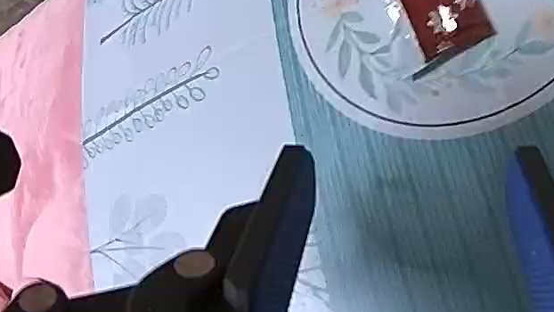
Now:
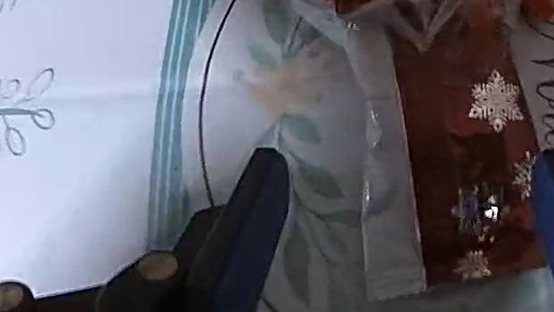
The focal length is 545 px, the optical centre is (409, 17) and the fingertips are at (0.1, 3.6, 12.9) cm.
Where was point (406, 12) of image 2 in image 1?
out of view
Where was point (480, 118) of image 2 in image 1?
out of view
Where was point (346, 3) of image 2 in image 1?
out of view
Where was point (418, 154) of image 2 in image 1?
[407, 6]
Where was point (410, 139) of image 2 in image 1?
[401, 1]
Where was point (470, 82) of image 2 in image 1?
out of view
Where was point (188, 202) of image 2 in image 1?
[307, 79]
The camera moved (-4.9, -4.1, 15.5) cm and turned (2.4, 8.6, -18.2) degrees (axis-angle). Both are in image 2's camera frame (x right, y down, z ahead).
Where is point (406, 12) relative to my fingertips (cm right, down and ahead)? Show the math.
In image 1: out of view, so can't triangulate
Estimated depth ~ 15.7 cm
Right of the camera = (x - centre x) * depth / focal length = (406 - 409) * 15.7 / 545 = -0.1 cm
Down from the camera = (y - centre y) * depth / focal length = (12 - 17) * 15.7 / 545 = -0.1 cm
From the fingertips = (right, down, depth) - fingertips = (-0.1, -0.1, 15.7) - (0.1, 3.6, 12.9) = (-0.2, -3.7, 2.8) cm
Would closing now pinch that exact spot? no
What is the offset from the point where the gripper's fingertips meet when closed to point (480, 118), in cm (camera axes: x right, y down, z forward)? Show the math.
In image 1: out of view, so can't triangulate
Estimated depth ~ 15.1 cm
Right of the camera = (x - centre x) * depth / focal length = (480 - 409) * 15.1 / 545 = 2.0 cm
Down from the camera = (y - centre y) * depth / focal length = (118 - 17) * 15.1 / 545 = 2.8 cm
From the fingertips = (right, down, depth) - fingertips = (2.0, 2.8, 15.1) - (0.1, 3.6, 12.9) = (1.9, -0.8, 2.2) cm
Would closing now pinch that exact spot? no
